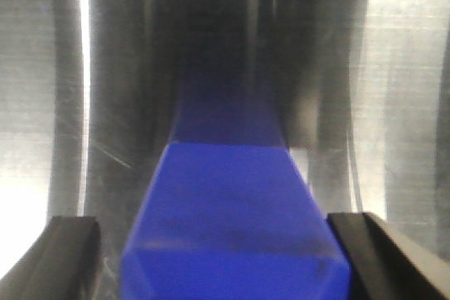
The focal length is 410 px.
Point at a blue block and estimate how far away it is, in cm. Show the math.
Location: (233, 259)
Edge pixels: (128, 242), (336, 242)
Size in the image = 336 - 128 = 208 px
Real size: about 4.3 cm
Distance from the camera = focal length * real size / size in the image = 410 * 4.3 / 208 = 8.5 cm
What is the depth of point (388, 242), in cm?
9.4
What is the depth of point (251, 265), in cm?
8.2
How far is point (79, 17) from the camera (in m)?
0.137
